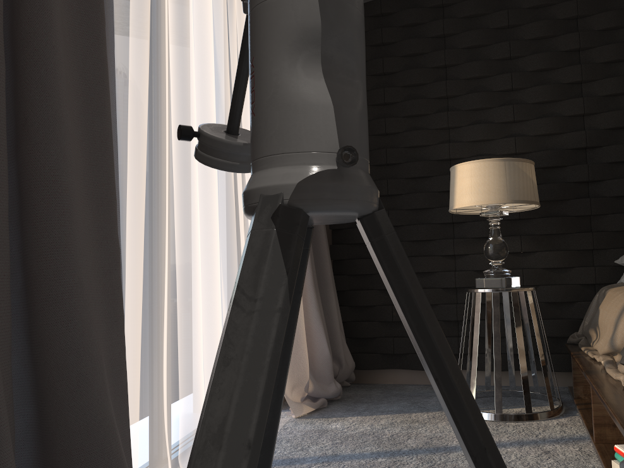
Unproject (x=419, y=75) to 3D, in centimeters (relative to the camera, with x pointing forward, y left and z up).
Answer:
(347, -68, 101)

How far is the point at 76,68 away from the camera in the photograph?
3.45ft

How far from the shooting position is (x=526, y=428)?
2354mm

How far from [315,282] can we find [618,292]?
1.58 m

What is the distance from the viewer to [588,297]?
3.07 m

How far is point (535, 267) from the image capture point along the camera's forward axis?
3.18 m

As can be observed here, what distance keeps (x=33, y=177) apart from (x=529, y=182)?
7.50ft

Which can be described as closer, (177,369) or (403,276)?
(403,276)

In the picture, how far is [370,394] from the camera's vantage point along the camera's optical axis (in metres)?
3.22

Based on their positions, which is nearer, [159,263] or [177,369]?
[159,263]

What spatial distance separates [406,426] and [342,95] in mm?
2355

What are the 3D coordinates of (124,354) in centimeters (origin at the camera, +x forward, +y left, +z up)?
(104, 34, -22)

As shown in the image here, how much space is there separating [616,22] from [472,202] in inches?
60.2

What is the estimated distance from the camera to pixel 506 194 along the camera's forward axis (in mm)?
2587

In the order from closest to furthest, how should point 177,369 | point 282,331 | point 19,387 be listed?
point 282,331 < point 19,387 < point 177,369

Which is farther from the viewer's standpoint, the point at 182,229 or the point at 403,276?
the point at 182,229

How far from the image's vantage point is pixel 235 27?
2.30m

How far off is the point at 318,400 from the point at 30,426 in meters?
2.17

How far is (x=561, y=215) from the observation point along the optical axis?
315 cm

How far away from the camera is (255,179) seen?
40 cm

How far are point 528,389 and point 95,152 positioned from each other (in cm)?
218

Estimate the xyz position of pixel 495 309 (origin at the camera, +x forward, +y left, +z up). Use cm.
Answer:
(260, -88, -36)

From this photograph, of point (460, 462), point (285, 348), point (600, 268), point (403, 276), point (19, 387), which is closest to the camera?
point (403, 276)
